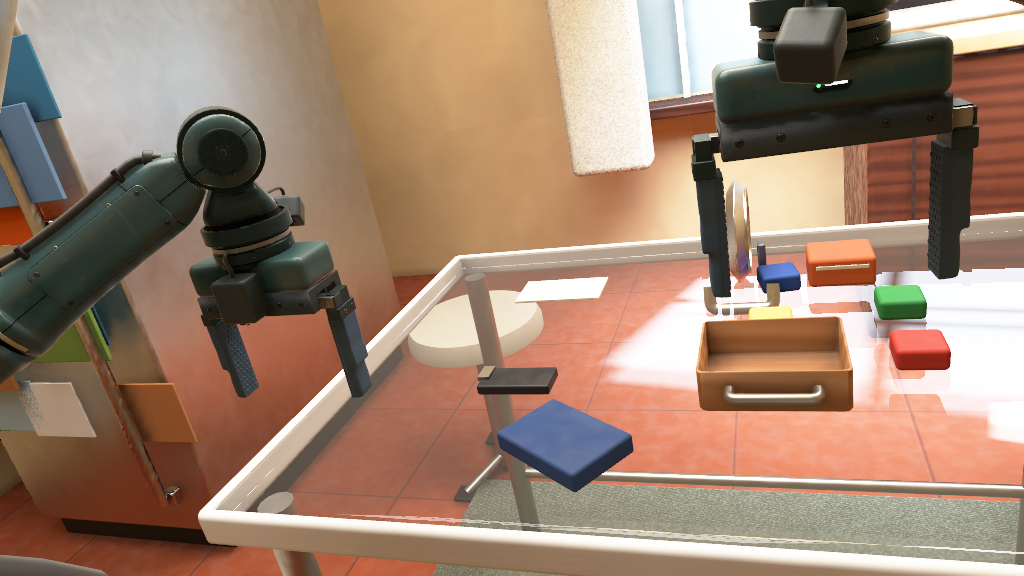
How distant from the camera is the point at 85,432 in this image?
5.973 feet

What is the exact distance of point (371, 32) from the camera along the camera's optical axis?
3295mm

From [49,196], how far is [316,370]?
37.69 inches

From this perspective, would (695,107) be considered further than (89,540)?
Yes

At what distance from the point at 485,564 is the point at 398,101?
297.5cm

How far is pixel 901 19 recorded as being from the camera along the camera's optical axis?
83.49 inches

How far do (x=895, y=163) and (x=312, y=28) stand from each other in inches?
73.09

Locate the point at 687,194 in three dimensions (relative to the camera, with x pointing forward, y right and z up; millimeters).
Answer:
(3160, 779, 415)

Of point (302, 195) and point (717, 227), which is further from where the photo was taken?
point (302, 195)

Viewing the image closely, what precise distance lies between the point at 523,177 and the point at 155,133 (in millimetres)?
1888

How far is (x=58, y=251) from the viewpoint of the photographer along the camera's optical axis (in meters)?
0.508

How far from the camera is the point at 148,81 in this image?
5.589ft

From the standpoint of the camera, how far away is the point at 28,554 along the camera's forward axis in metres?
2.091

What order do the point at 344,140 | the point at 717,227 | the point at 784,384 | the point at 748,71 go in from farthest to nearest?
the point at 344,140 > the point at 784,384 > the point at 717,227 > the point at 748,71

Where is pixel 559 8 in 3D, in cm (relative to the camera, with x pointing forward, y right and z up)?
(262.0, 17.5, 102.8)

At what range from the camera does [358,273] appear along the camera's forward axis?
99.00 inches

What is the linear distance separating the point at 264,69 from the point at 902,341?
1.880m

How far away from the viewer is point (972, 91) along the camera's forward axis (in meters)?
1.944

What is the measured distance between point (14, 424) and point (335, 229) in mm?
1049

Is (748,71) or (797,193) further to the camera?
(797,193)

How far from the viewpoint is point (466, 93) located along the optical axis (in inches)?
129.02

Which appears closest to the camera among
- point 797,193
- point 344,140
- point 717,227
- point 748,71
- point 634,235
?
point 748,71

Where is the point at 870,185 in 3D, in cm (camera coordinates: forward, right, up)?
(212.0, 106.7, 30.5)
